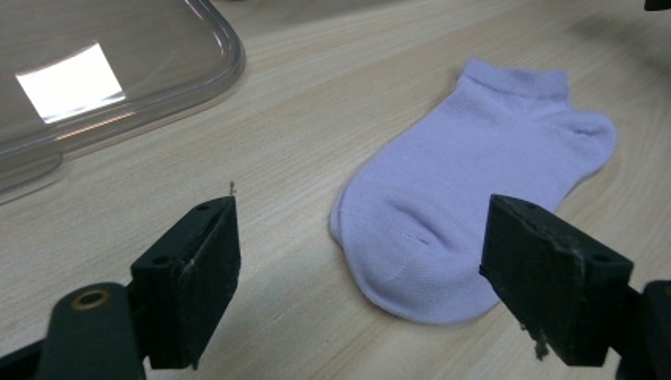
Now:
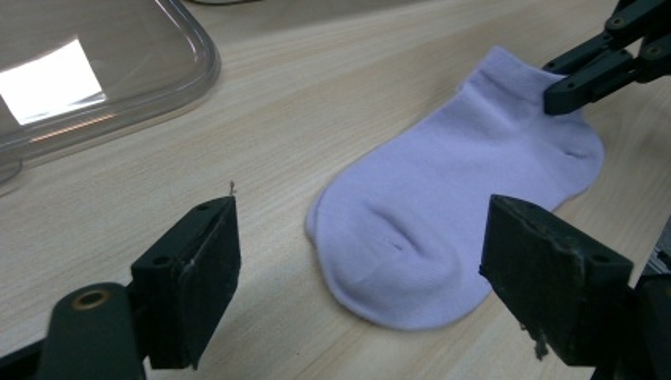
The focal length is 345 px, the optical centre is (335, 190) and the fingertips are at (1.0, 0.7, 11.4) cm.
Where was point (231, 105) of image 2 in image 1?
[257, 98]
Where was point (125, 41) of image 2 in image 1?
[152, 38]
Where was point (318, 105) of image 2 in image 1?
[342, 97]
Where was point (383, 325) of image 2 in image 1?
[410, 317]
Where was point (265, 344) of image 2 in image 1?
[295, 331]
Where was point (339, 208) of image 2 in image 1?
[361, 205]
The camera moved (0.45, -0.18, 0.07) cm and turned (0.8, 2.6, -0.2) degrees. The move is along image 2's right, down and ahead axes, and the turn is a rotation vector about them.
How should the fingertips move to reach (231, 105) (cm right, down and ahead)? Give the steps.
Match in image 1: (257, 98)
Lens distortion: small
Corrected for the turn = (257, 98) rotated by (-0.8, -2.6, 0.2) degrees = (241, 102)
Parallax in x = 241 - 231 = 10 px
Pixels from centre = 241 - 335 = -94 px
Depth = (focal length × move right - pixels from centre × move ahead) / parallax = (345 × 0.45 - (-94) × 0.07) / 10 = (155.25 - (-6.58)) / 10 = 161.83 / 10 = 16.2 cm
Right of the camera = (x - centre x) × depth / focal length = (231 - 335) × 16.2 / 345 = -4.9 cm
Down from the camera = (y - centre y) × depth / focal length = (105 - 190) × 16.2 / 345 = -4.0 cm
Offset = (right, down, depth) - fingertips = (-4.9, -4.0, 16.2) - (1.0, 0.7, 11.4) = (-5.9, -4.7, 4.8) cm
Between the fingers? no
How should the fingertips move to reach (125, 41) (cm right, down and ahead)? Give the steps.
Match in image 1: (152, 38)
Lens distortion: small
Corrected for the turn = (152, 38) rotated by (-0.8, -2.6, 0.2) degrees = (133, 39)
Parallax in x = 133 - 125 = 8 px, too small to triangulate
Estimated depth ≈ 17.2 cm
Right of the camera = (x - centre x) × depth / focal length = (125 - 335) × 17.2 / 345 = -10.5 cm
Down from the camera = (y - centre y) × depth / focal length = (41 - 190) × 17.2 / 345 = -7.4 cm
Offset = (right, down, depth) - fingertips = (-10.5, -7.4, 17.2) - (1.0, 0.7, 11.4) = (-11.5, -8.1, 5.8) cm
Between the fingers? no
